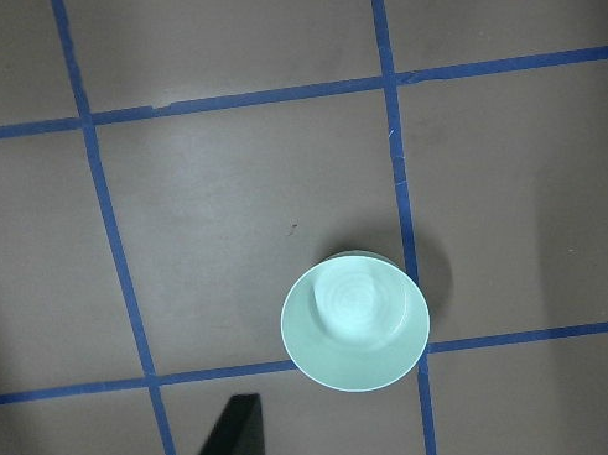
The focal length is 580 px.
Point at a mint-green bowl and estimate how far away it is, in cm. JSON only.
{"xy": [354, 313], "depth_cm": 50.3}
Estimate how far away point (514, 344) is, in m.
0.516
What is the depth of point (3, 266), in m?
0.487
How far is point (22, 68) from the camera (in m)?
0.449
